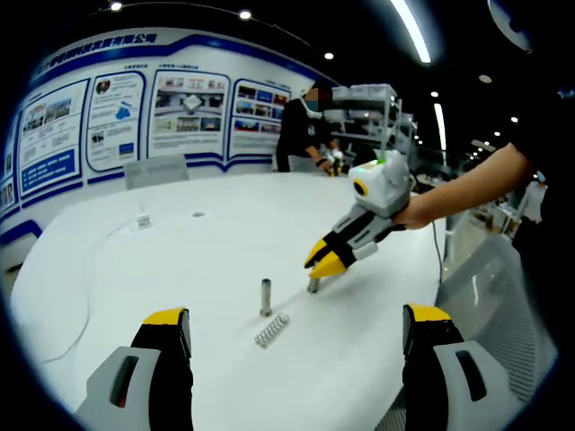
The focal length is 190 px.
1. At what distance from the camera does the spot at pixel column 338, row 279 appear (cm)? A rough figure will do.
32
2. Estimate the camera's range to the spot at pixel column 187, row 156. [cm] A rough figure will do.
186
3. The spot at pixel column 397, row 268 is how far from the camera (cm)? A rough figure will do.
36
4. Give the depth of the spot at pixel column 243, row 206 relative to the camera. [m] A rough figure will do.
0.64
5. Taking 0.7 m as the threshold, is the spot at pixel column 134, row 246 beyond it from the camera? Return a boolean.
false
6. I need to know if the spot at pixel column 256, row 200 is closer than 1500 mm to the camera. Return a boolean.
true
